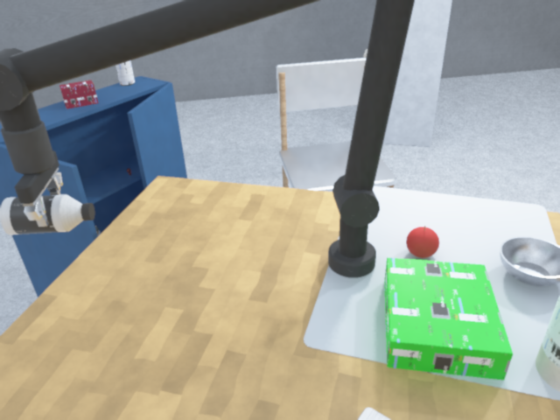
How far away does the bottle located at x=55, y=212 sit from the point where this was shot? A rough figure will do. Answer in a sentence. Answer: The scene depth at the bottle located at x=55, y=212 is 76 centimetres.
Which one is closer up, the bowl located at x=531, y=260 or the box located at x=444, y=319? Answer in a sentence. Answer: Between the bowl located at x=531, y=260 and the box located at x=444, y=319, the one that comes first in depth is the box.
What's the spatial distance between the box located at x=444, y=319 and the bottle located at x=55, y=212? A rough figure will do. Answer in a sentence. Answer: Between the box located at x=444, y=319 and the bottle located at x=55, y=212, the distance is 63 centimetres.
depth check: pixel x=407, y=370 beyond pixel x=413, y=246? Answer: No.
